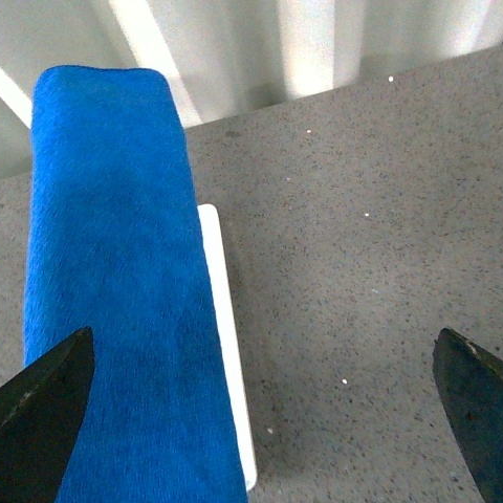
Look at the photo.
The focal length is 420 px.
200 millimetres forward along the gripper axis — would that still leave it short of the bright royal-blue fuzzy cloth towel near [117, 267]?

no

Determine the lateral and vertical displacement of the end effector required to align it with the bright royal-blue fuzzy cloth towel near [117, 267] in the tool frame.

left 66 millimetres, down 51 millimetres

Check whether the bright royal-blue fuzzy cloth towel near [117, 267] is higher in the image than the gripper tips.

yes

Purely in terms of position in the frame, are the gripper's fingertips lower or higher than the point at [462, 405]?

higher

